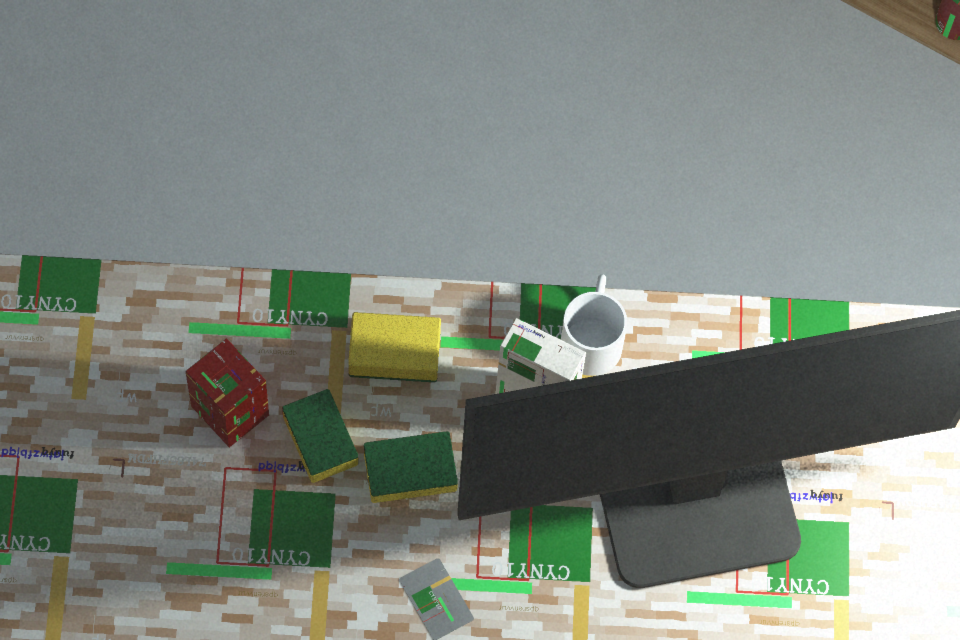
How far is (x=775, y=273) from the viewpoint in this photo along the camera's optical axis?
14.710 ft

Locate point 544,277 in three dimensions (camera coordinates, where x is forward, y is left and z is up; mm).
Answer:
(4469, -98, 64)

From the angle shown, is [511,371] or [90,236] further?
[90,236]

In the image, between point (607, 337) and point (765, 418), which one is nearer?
point (765, 418)

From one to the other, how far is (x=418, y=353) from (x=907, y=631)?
658 mm

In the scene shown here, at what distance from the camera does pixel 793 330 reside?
3576 mm

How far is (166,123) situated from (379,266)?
15.99 inches

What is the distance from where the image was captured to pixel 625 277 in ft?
14.68

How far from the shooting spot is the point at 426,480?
3.46 meters

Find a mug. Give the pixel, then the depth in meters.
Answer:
(596, 328), 3.565 meters

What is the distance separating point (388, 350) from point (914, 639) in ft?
2.30

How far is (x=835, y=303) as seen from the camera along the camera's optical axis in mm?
3592

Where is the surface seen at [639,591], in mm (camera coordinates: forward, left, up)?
(3443, -186, -316)

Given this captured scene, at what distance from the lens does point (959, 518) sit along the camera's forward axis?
11.450 ft

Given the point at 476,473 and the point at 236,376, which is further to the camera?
the point at 236,376

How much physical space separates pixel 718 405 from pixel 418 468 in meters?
0.45

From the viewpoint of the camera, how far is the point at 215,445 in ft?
11.47

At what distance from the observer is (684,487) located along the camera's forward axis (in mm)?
3423
